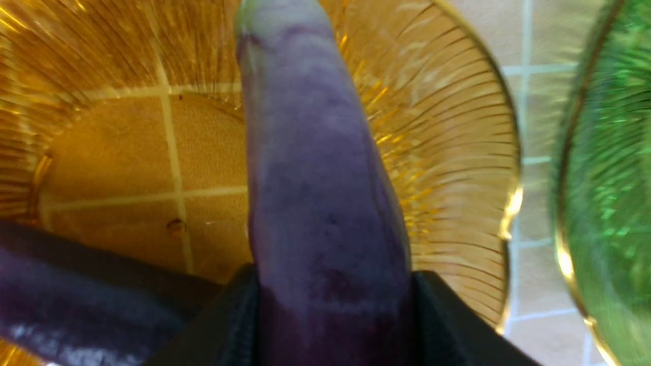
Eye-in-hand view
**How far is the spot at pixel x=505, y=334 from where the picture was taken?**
23 cm

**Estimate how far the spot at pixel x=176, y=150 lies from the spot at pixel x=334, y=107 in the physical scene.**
9 cm

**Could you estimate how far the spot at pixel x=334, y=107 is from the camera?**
11 cm

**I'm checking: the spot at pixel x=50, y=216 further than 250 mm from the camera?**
no

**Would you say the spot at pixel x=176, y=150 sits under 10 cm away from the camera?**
no

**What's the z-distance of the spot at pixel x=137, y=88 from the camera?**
17 cm

